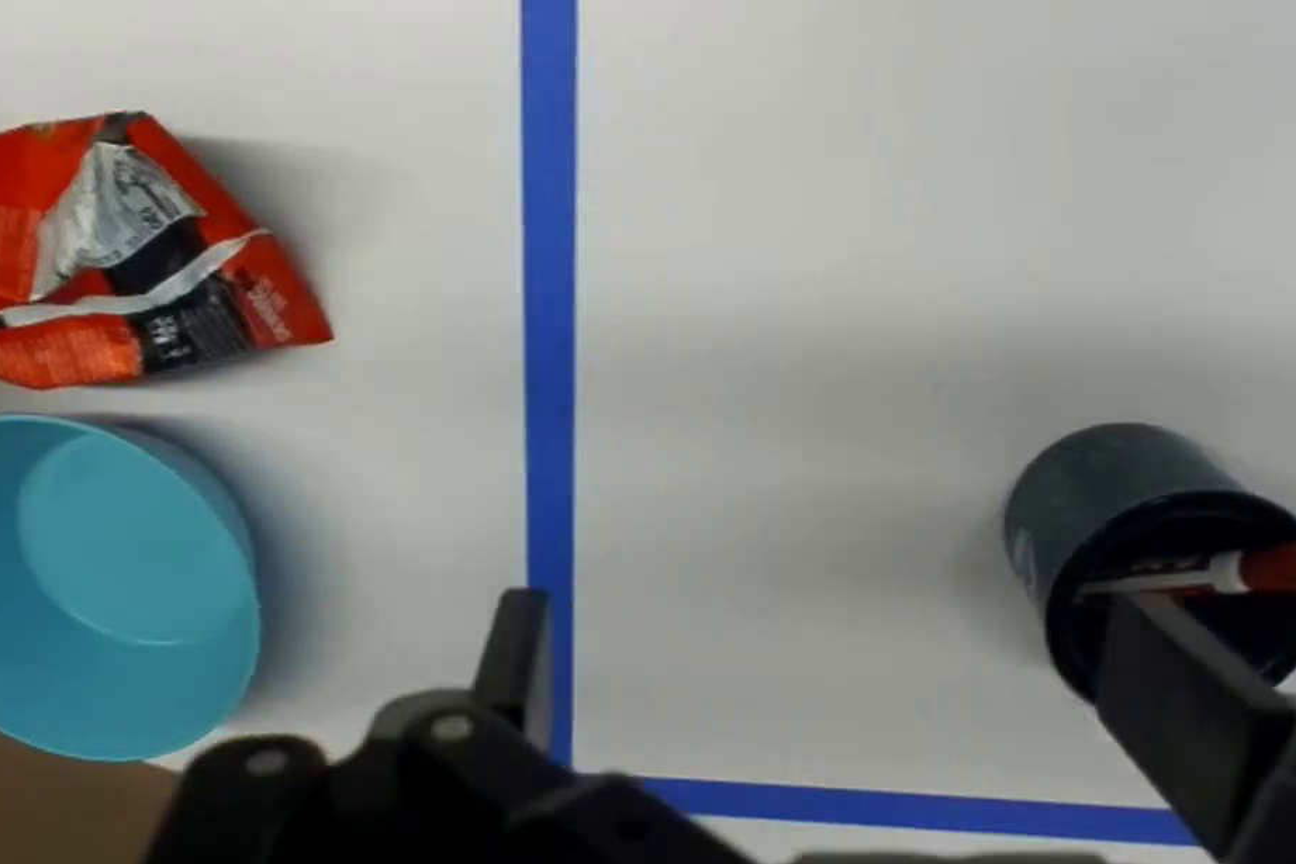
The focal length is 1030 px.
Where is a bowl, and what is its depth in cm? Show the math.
Position in the image: (75, 584)
Opposite edges: (28, 744), (109, 432)
Size in the image = √((109 - 28)² + (744 - 432)²) = 322 px
Real size ≈ 15.8 cm
Depth = focal length · real size / size in the image = 1030 · 15.8 / 322 = 50.5 cm
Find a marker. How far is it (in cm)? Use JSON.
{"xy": [1277, 570], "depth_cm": 38.7}
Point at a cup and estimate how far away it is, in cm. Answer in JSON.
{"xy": [1108, 484], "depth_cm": 41.4}
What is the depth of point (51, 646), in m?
0.530
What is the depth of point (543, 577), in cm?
51.6
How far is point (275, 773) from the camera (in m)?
0.105
